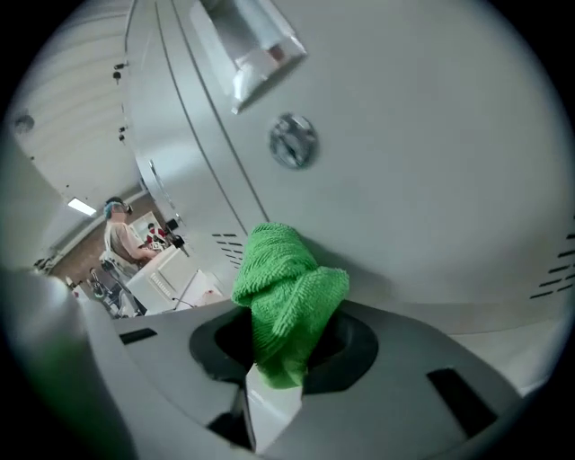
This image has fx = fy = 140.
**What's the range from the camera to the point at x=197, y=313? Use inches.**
It's 2.3 inches away.

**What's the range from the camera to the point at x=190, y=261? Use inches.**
It's 35.6 inches away.

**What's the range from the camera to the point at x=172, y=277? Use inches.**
It's 26.6 inches away.

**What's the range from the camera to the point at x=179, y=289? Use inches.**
It's 27.0 inches away.

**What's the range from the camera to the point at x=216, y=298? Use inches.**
It's 28.2 inches away.

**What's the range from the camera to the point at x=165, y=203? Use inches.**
It's 10.2 inches away.

